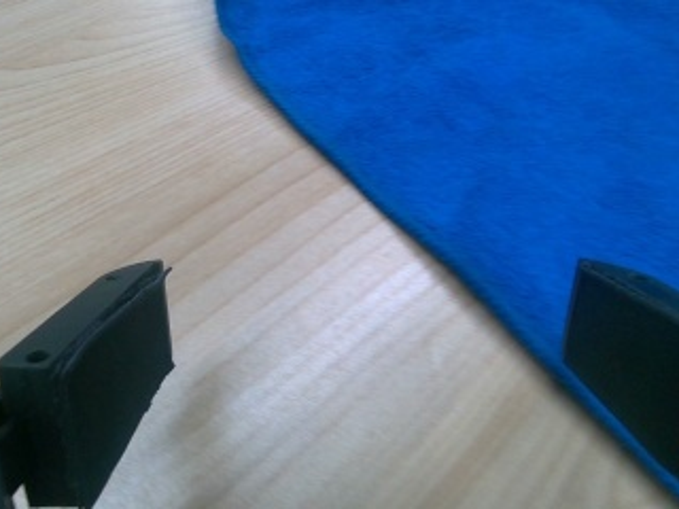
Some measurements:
camera to the surface at 603,461 distance pls
In inches, please. Reply in plain English. -> Roughly 4.6 inches.
Camera-wise, the surface at 624,43 or the surface at 537,365, which is closer? Reply in plain English. -> The surface at 537,365, by the look of it.
depth from camera for the surface at 533,401
In inches, please. Reply in plain English. -> The surface at 533,401 sits about 4.8 inches away.
